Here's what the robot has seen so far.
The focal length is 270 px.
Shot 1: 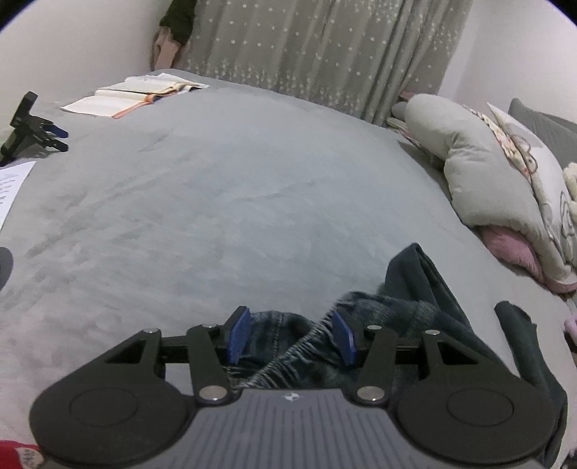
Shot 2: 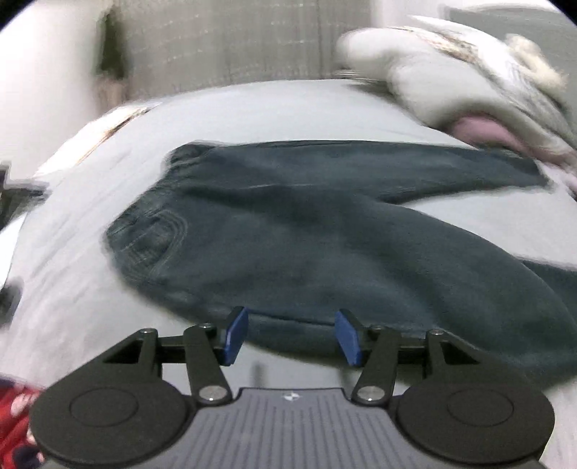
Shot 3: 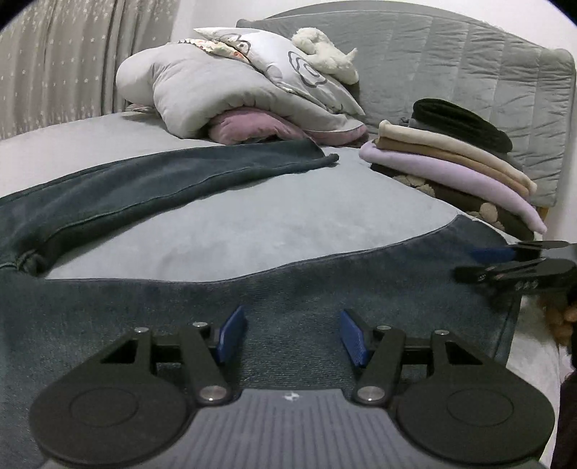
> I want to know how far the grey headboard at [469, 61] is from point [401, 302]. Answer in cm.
The distance is about 91.0 cm.
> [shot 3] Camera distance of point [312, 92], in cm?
Around 63.6 cm.
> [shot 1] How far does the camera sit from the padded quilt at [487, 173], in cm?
It's roughly 58.9 cm from the lens.
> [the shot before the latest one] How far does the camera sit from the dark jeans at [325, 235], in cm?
About 25.6 cm from the camera.
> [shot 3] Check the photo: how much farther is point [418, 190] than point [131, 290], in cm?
Point [418, 190] is 35.4 cm farther back.
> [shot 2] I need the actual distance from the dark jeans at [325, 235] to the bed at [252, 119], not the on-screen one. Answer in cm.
That's roughly 52.4 cm.
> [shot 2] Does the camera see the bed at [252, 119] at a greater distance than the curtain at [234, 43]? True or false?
false
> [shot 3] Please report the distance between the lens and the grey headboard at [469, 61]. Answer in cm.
That's 56.7 cm.
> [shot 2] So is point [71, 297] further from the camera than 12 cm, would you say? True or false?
true
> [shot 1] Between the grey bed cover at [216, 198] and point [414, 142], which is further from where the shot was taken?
Farther: point [414, 142]
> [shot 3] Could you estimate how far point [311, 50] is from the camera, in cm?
71.7 cm.
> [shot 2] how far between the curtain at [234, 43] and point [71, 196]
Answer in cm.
About 211.0 cm apart.
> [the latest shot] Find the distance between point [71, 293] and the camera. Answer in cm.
I'd say 12.6 cm.
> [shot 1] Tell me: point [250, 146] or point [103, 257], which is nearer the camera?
Going with point [103, 257].
